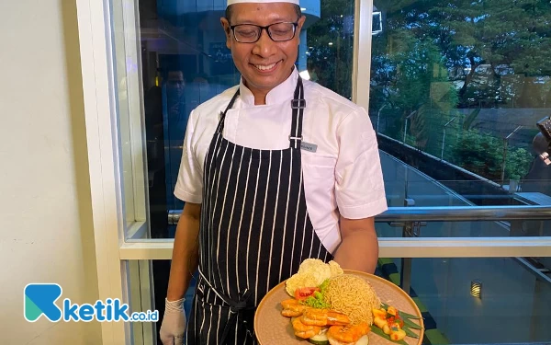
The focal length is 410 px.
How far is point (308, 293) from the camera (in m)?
0.637
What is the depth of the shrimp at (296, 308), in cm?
61.6
